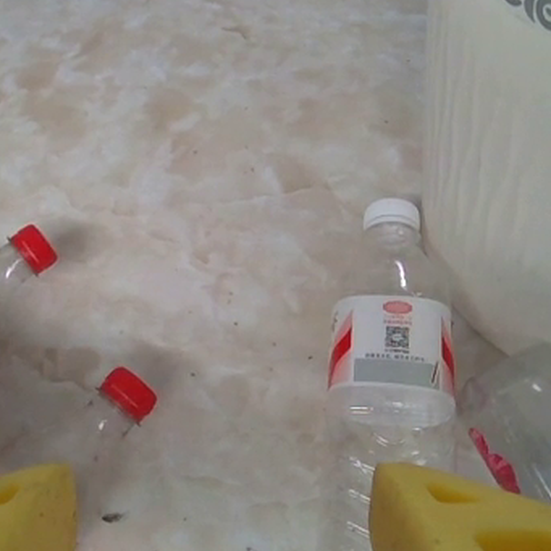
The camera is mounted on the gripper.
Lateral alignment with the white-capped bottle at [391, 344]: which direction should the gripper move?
right

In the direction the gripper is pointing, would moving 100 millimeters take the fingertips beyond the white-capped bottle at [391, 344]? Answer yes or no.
No

